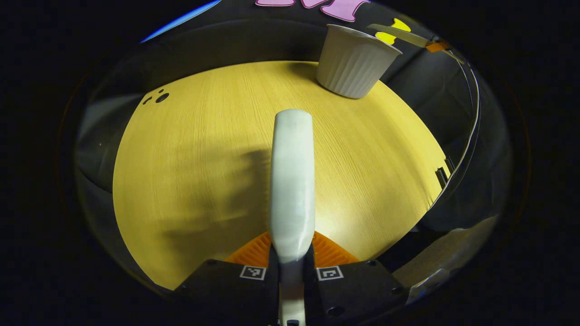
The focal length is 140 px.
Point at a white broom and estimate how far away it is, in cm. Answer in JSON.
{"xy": [292, 181], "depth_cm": 10.6}
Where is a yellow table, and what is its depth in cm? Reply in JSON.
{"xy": [190, 158], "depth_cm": 17.9}
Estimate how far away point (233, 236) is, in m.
0.149
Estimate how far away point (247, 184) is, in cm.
18.1
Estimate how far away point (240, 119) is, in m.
0.223
